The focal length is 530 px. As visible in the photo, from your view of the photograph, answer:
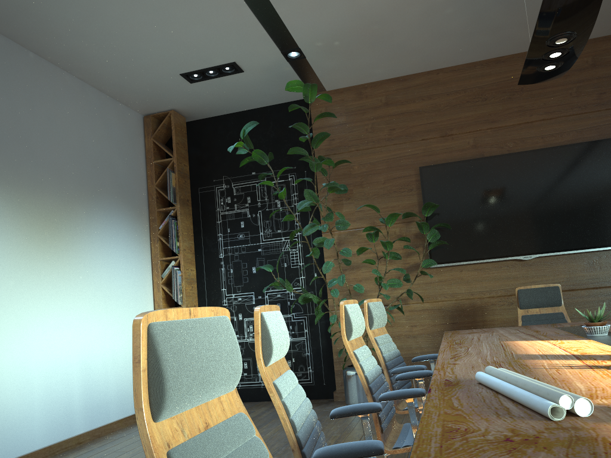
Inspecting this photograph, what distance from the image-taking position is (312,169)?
4.99 meters

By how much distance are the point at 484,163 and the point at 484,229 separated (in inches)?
29.0

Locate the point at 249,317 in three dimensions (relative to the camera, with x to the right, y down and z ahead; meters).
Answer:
(-0.71, 0.81, 6.64)

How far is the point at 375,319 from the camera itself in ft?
11.8

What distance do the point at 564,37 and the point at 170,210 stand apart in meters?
4.80

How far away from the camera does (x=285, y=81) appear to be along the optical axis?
6102 millimetres

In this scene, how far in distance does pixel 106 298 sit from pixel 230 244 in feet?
5.68

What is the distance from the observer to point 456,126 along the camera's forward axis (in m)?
6.02

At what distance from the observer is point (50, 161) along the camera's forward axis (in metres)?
5.05

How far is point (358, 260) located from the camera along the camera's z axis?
6.21m

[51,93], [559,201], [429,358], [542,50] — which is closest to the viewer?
[542,50]

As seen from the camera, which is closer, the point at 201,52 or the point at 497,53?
the point at 201,52

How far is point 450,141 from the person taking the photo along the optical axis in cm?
603

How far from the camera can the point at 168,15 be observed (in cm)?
458

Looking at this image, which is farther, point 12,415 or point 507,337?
point 12,415

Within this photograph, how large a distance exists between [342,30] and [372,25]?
291 millimetres

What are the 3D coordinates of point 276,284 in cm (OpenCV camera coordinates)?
(-33, 35, 595)

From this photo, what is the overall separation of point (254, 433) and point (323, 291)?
5.14 meters

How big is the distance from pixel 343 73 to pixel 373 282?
2426mm

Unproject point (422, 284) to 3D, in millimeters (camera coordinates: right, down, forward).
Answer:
(1329, 355, 5992)

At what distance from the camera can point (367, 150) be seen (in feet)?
20.6

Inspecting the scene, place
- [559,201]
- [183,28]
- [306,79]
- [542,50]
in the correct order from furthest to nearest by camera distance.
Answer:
1. [306,79]
2. [559,201]
3. [183,28]
4. [542,50]
